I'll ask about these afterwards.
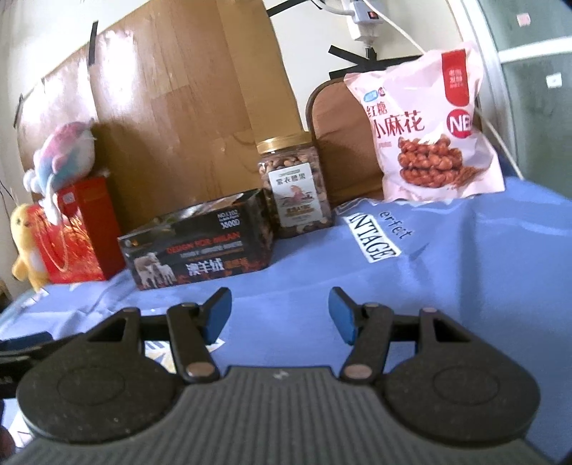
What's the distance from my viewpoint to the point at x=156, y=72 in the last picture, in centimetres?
Around 41.2 cm.
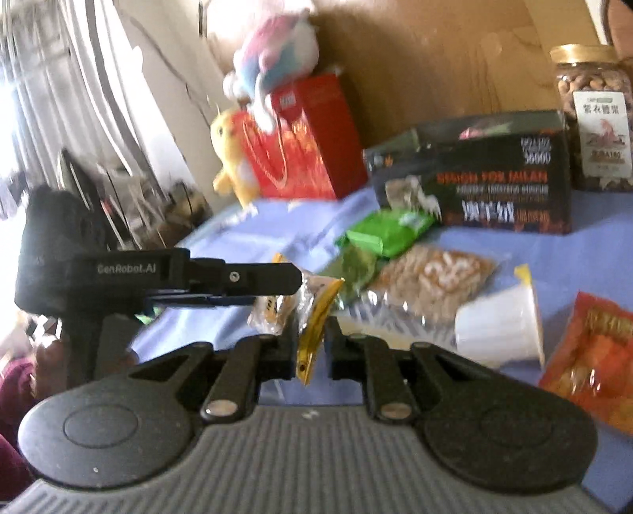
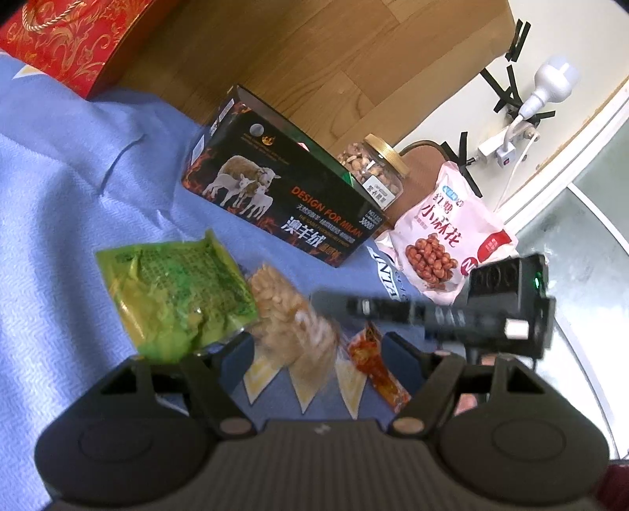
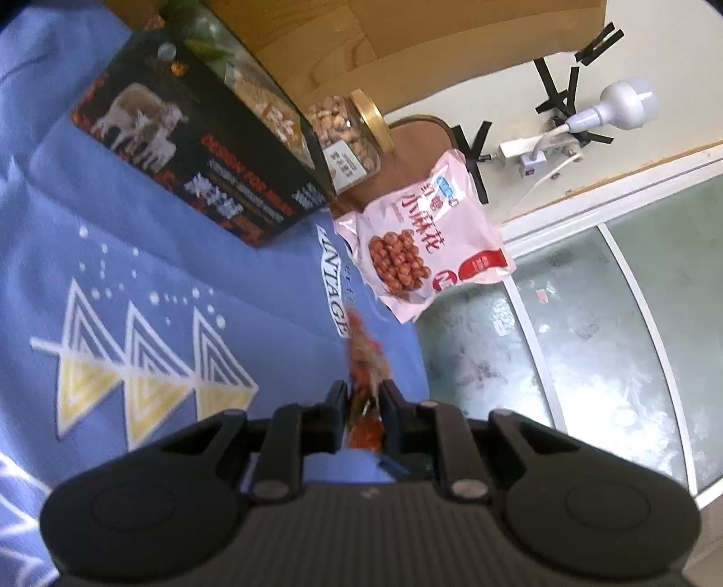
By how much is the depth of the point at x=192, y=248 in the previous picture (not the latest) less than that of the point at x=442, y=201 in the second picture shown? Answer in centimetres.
8.2 cm.
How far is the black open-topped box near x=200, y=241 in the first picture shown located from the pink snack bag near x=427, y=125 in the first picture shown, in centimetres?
Around 34.5 cm.
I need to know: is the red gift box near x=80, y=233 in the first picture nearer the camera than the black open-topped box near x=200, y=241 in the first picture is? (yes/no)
No.
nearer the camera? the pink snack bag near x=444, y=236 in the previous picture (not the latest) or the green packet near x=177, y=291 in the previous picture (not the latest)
The green packet.
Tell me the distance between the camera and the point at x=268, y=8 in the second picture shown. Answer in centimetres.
Around 42.0 cm.
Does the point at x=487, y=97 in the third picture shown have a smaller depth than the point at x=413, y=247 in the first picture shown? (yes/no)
No.
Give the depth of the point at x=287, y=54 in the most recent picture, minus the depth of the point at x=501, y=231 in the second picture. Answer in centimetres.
8.0 cm.
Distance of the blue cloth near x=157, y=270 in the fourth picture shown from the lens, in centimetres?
Around 16.3 cm.
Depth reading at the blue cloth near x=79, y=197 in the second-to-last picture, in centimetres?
Around 11.7 cm.
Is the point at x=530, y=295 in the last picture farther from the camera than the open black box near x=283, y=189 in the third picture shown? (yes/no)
Yes.
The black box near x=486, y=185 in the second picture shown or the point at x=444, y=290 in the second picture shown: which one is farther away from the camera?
The black box near x=486, y=185 in the second picture shown.
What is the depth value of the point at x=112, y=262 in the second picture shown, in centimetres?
Around 12.0 cm.
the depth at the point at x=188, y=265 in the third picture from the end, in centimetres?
Around 12.9 cm.
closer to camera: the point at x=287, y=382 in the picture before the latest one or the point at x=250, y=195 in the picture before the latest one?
The point at x=287, y=382 in the picture before the latest one.
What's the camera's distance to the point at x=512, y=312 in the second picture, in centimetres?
Around 10.6 cm.
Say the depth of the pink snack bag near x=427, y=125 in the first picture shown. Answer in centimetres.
Around 31.3 cm.
